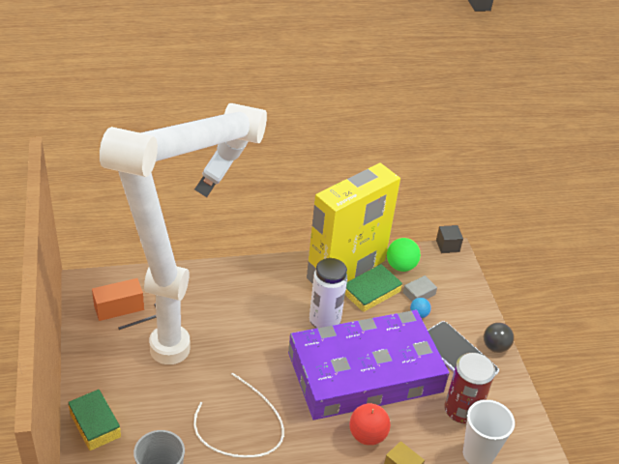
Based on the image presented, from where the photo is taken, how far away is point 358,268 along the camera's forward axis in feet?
5.928

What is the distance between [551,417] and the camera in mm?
2549

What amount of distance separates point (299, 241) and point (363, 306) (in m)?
1.262

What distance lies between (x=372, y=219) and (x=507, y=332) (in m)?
0.326

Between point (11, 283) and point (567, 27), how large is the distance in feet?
9.031

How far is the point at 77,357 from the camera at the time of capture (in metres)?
1.624

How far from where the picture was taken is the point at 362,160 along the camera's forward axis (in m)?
3.333

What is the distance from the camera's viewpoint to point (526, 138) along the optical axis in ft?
11.525

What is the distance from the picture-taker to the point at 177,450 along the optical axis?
1.399 meters

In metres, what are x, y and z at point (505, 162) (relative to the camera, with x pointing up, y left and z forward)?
(0.258, -0.732, 3.390)

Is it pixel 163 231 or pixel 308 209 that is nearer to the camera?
pixel 163 231

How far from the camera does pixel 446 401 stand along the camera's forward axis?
1.586 meters

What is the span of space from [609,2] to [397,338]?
3.301 metres

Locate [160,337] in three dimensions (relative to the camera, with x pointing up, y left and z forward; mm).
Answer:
(-187, 264, 1604)

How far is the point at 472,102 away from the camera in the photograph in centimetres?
366.4

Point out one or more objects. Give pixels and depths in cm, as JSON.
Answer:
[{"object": "block", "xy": [449, 239], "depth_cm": 186.7}, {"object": "ball", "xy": [498, 337], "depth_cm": 166.9}]

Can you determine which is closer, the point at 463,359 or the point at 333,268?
the point at 463,359

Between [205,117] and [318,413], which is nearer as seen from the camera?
[318,413]
